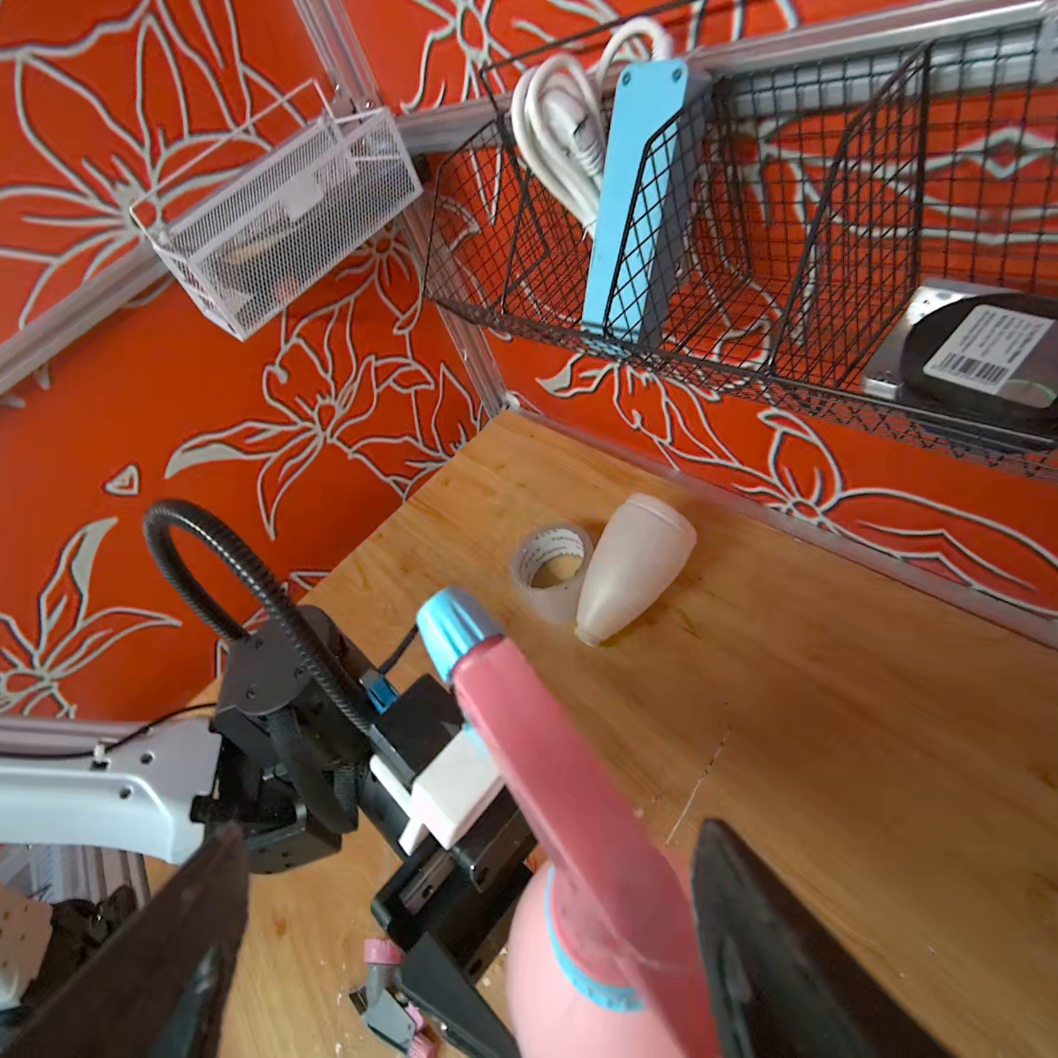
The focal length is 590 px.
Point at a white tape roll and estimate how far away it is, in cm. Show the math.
Pixel: (557, 541)
Opposite edges: (537, 613), (560, 524)
Size in pixels = √((560 - 537)² + (613 - 524)²) = 92 px
Real size ≈ 10.1 cm
Distance from the camera = focal length · real size / size in pixels = 590 · 10.1 / 92 = 64.8 cm
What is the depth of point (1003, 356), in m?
0.267
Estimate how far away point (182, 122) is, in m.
0.621
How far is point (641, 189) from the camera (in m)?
0.348
